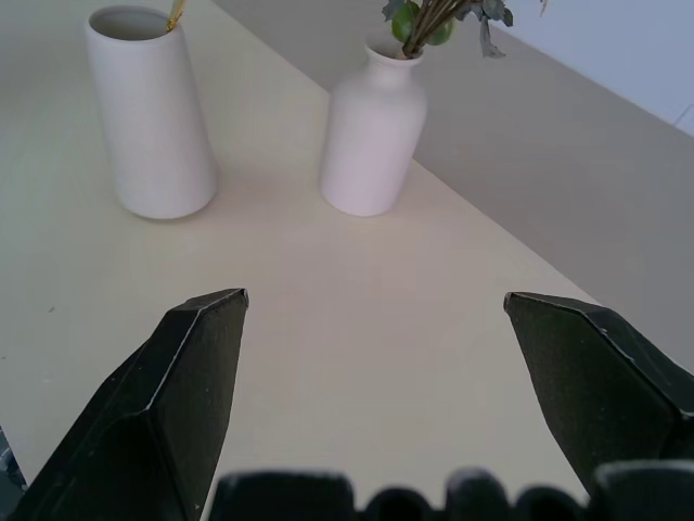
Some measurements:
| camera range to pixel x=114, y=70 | 10.4 inches |
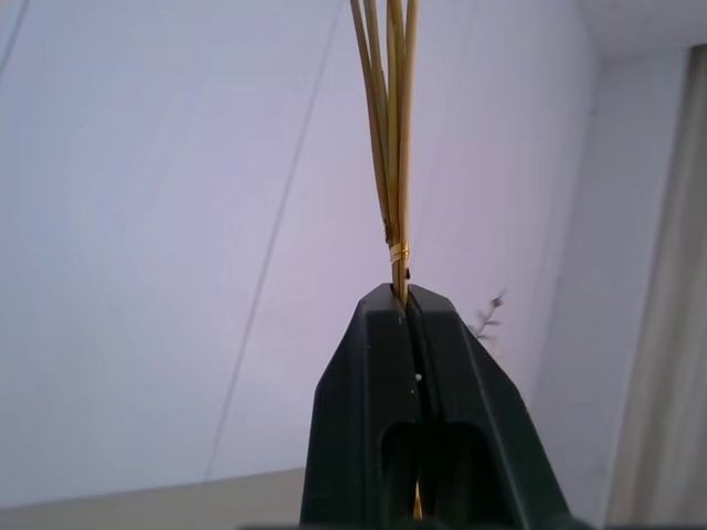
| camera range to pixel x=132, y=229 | 21.8 inches |
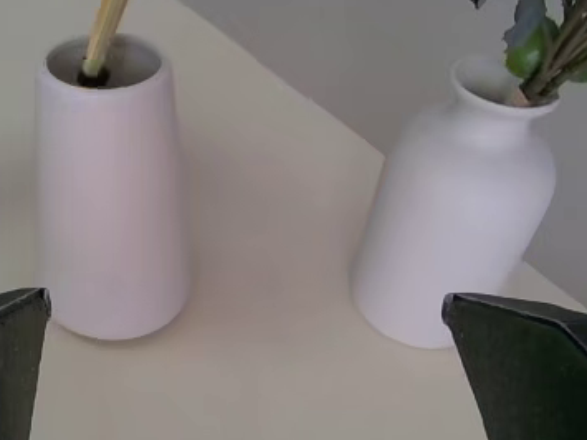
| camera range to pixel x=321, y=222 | 16.7 inches |
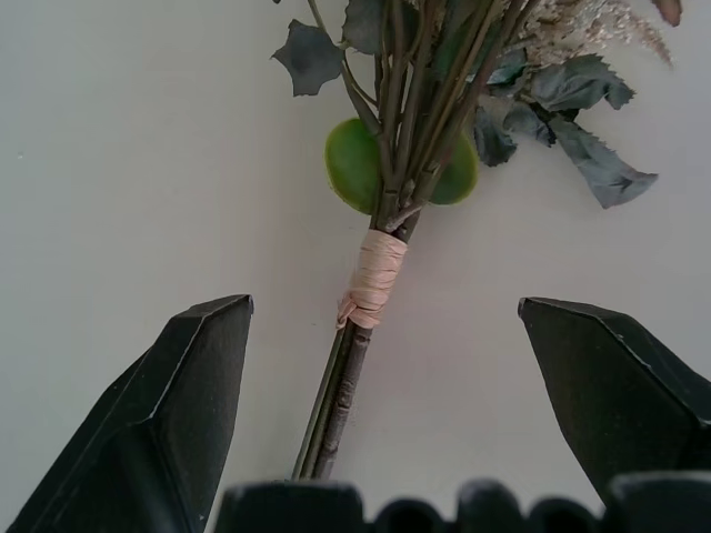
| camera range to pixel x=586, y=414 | 3.1 inches |
